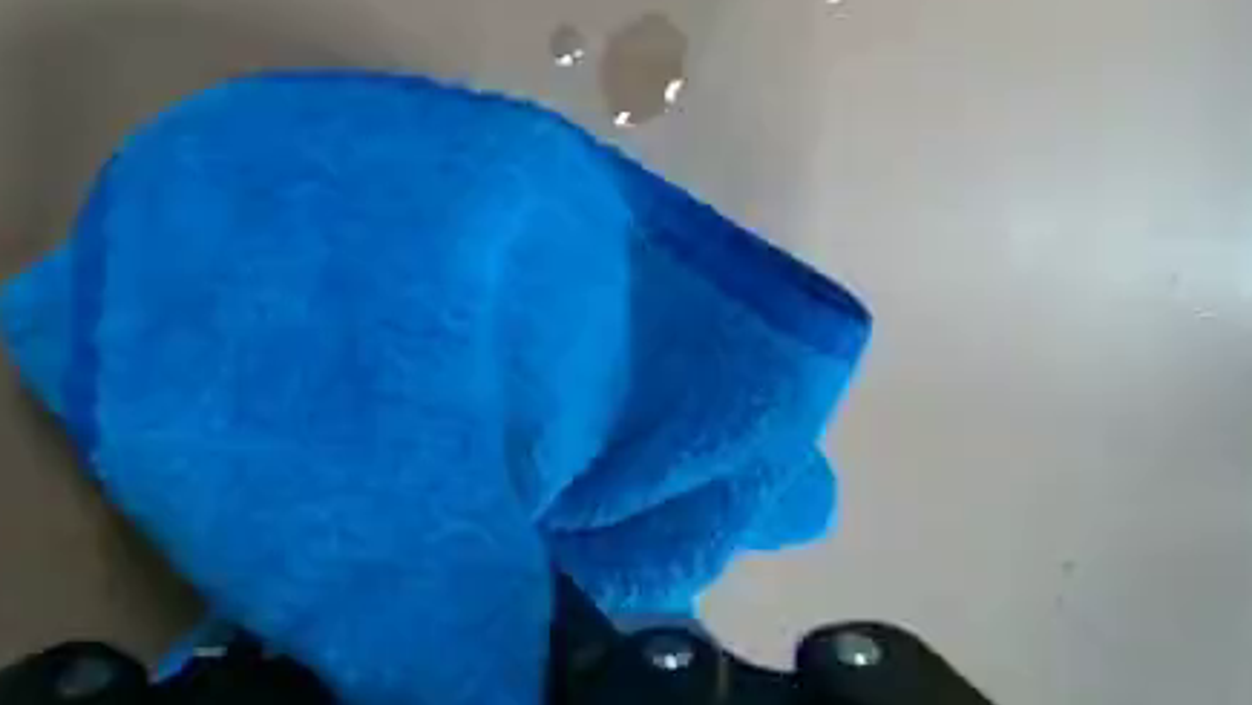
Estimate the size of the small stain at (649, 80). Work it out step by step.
True size ≈ 1.6 cm
Endpoints: (630, 23), (660, 113)
Apparent size = √((660 − 630)² + (113 − 23)²) = 95 px
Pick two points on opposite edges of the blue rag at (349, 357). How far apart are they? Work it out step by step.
True size ≈ 8.8 cm
Endpoints: (117, 156), (644, 612)
Apparent size = √((644 − 117)² + (612 − 156)²) = 697 px
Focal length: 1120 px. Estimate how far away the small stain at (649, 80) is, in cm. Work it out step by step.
Distance = focal length × true size ÷ apparent size = 1120 × 1.6 ÷ 95 = 18.9 cm
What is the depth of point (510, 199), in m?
0.126
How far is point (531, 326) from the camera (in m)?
0.129
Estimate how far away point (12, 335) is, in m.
0.124
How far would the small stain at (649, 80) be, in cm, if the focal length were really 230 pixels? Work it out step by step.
Distance = focal length × true size ÷ apparent size = 230 × 1.6 ÷ 95 = 3.9 cm
